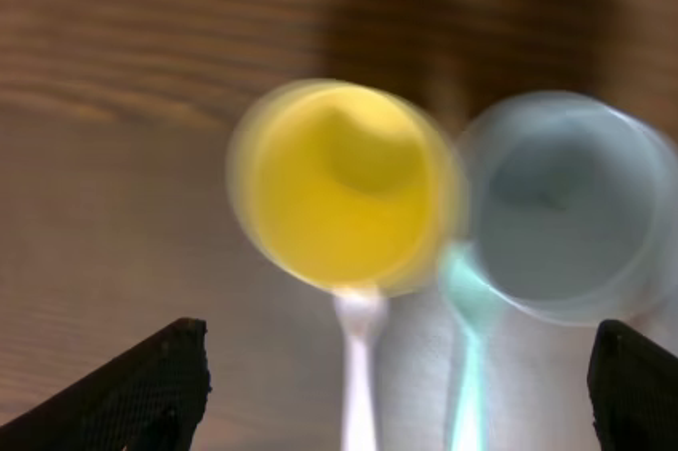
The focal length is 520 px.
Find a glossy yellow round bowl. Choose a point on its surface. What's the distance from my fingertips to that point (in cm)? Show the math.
Where the fingertips would meet: pixel (385, 348), depth ≈ 9.5 cm
Glossy yellow round bowl: pixel (374, 227), depth ≈ 21.9 cm
Ahead = object depth − fingertip depth = 21.9 − 9.5 = 12.4 cm
Right of the fingertips ≈ -0.5 cm
Down from the fingertips ≈ -0.7 cm
Straight-line distance = √(ahead² + right² + down²) = √(12.4² + (-0.5)² + (-0.7)²) = 12.4 cm
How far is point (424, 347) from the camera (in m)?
0.287
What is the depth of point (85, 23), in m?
0.259
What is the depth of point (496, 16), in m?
0.243
